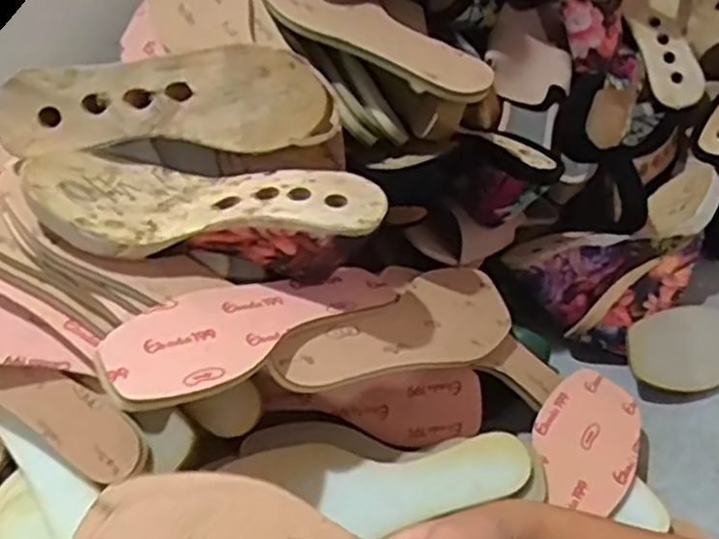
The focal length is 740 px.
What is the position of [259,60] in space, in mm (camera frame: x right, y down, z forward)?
(-75, -157, 560)

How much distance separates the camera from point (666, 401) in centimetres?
68.5

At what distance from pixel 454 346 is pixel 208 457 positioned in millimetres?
212

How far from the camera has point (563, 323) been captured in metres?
0.732

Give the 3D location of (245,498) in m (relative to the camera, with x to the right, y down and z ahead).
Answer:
(-0.055, 0.111, 0.360)

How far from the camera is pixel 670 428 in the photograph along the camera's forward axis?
0.668 meters

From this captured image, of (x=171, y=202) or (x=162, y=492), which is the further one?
(x=171, y=202)

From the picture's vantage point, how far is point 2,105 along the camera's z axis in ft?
1.802

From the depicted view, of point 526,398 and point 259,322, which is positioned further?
point 526,398

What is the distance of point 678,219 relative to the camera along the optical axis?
0.745 meters

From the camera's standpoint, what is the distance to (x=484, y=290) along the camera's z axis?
661 millimetres

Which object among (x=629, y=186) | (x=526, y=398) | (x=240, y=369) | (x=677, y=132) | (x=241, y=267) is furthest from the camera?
(x=677, y=132)

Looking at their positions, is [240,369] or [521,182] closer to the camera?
[240,369]

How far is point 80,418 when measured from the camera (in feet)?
1.853

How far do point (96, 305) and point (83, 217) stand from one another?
2.76 inches

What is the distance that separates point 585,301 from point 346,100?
1.007 feet

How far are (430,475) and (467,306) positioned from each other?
0.496 feet

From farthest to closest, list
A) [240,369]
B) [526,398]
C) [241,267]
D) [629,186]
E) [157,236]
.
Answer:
[629,186]
[526,398]
[241,267]
[157,236]
[240,369]

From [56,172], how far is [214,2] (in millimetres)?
216

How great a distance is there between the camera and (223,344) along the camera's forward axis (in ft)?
1.611

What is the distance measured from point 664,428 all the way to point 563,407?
11.4 centimetres

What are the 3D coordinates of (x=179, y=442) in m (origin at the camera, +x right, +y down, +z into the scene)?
(-0.136, 0.132, 0.567)

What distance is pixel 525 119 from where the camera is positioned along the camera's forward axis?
0.734 m
